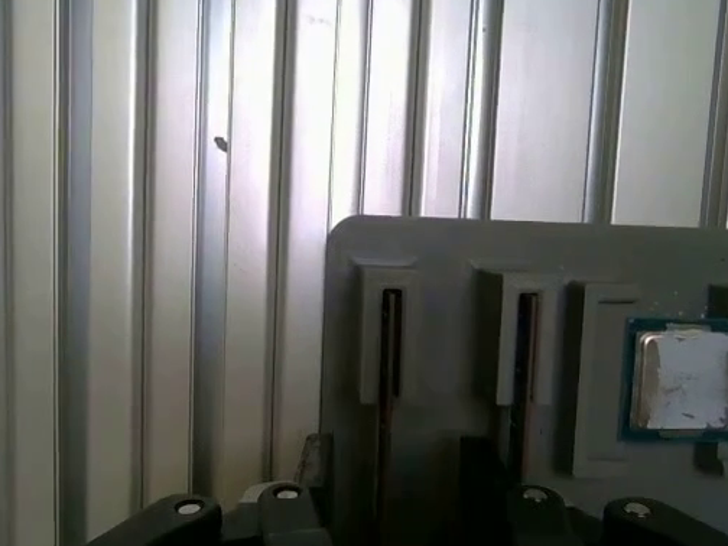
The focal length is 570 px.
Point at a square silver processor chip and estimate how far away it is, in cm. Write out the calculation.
Position in the image: (683, 387)
Edges: (680, 435), (689, 325)
Apparent span = √((689 - 680)² + (435 - 325)²) = 110 px
Physical span ≈ 3.3 cm
Depth = focal length · physical span / apparent span = 570 · 3.3 / 110 = 17.1 cm
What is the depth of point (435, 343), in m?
0.17
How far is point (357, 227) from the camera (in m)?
0.17
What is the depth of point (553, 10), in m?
0.17
